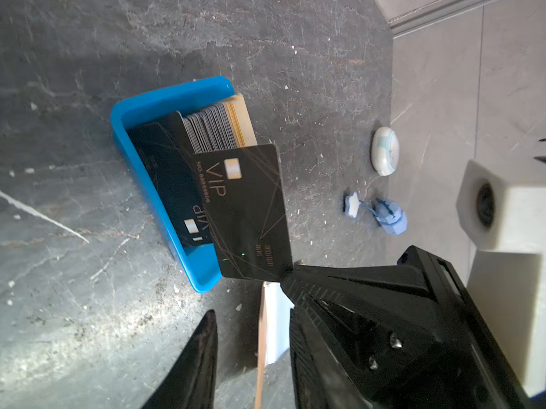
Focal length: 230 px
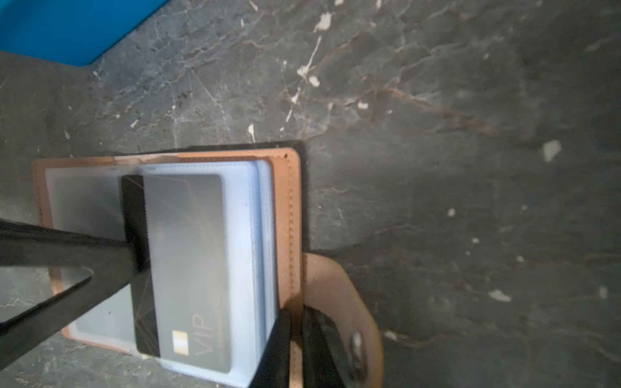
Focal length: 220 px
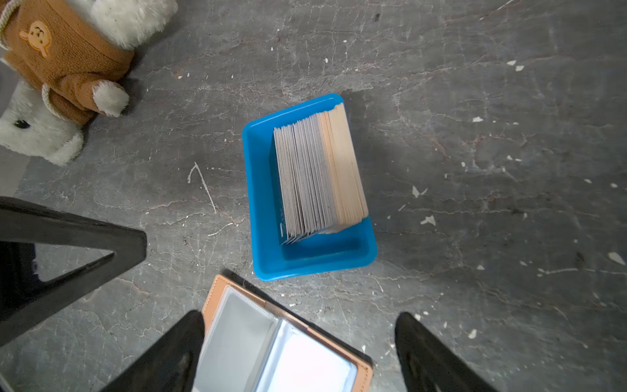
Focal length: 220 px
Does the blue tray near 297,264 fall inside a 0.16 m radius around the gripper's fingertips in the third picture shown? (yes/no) Yes
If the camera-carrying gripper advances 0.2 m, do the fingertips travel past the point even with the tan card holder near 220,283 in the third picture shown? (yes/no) Yes
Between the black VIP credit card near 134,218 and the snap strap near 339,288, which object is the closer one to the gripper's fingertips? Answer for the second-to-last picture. snap strap
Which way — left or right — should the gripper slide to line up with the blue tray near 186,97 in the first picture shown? left
